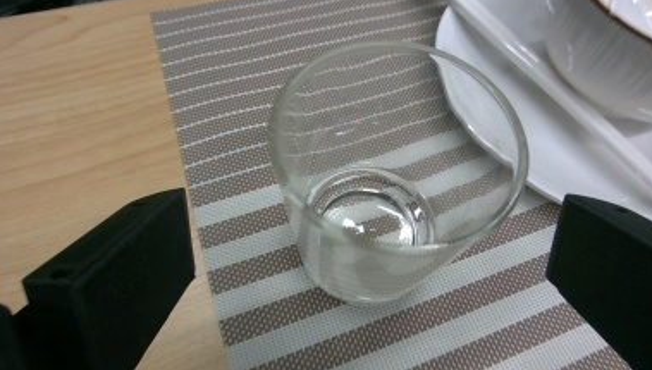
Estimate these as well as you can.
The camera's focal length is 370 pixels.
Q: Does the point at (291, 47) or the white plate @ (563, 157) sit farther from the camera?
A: The point at (291, 47)
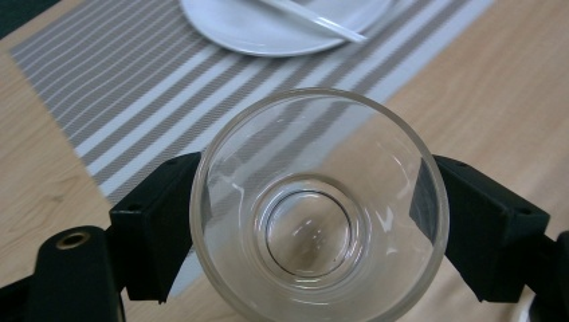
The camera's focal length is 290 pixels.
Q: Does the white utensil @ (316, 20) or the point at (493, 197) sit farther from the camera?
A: The white utensil @ (316, 20)
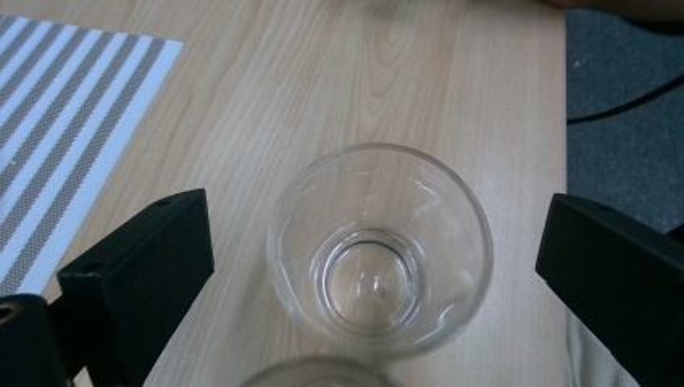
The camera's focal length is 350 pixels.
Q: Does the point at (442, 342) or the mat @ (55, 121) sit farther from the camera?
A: The mat @ (55, 121)
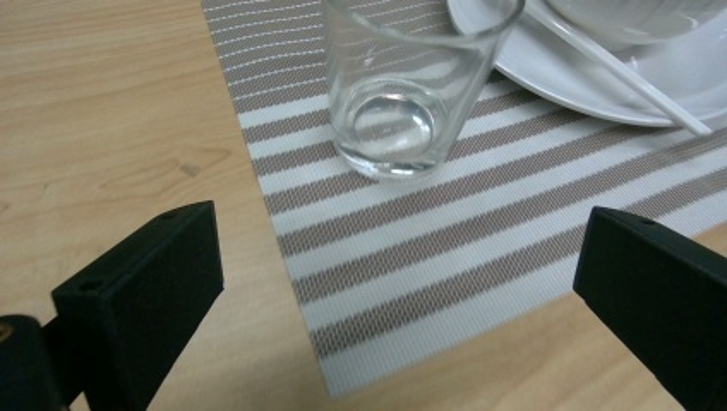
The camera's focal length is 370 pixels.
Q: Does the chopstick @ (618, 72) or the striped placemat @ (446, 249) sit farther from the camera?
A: The chopstick
